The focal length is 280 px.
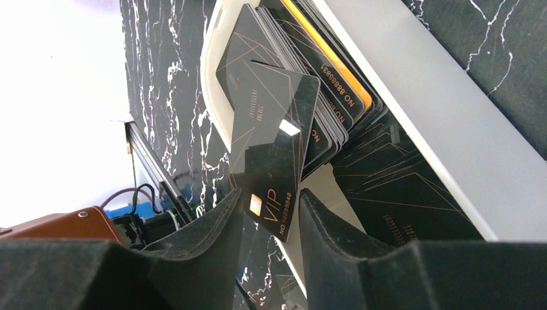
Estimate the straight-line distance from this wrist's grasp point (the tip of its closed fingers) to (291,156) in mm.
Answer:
27

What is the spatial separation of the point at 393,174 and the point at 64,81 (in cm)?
67.4

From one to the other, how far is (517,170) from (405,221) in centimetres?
4.3

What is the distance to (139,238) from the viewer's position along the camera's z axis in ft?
1.577

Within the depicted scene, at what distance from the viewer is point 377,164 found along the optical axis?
4.71 inches

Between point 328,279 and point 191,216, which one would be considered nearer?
point 328,279

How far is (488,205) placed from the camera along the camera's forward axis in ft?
0.257

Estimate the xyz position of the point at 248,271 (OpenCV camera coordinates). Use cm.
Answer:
(-3.5, 15.3, 37.6)

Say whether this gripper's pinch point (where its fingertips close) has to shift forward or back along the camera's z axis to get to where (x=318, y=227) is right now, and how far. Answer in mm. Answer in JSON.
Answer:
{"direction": "back", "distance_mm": 57}

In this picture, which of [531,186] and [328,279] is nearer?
[328,279]

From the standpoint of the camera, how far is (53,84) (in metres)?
0.553

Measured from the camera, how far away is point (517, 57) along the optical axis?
0.394ft

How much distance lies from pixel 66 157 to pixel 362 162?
2.455 ft

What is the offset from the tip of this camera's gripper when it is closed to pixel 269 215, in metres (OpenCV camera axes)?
(0.000, 0.012, 0.003)

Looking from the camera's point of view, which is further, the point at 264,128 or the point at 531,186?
the point at 264,128

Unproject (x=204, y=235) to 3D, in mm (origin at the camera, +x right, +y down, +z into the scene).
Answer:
(-21, 23, 83)

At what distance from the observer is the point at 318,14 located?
0.427 ft

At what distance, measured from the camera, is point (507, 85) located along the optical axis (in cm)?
12.5

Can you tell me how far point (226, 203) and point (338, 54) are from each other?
8.3cm

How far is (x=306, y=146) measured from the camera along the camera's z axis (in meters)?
0.127

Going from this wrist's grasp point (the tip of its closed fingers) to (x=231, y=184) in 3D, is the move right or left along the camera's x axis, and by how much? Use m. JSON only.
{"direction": "left", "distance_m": 0.024}

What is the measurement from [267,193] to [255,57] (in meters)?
0.071

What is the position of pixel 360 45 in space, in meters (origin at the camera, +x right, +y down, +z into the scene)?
(0.029, -0.037, 0.092)

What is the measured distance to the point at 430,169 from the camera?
0.103 metres

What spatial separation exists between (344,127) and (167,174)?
0.499 meters

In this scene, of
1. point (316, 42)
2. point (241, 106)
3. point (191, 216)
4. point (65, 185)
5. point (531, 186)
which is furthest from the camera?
point (65, 185)

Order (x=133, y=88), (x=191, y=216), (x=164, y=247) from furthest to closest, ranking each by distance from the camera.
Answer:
(x=133, y=88) → (x=191, y=216) → (x=164, y=247)
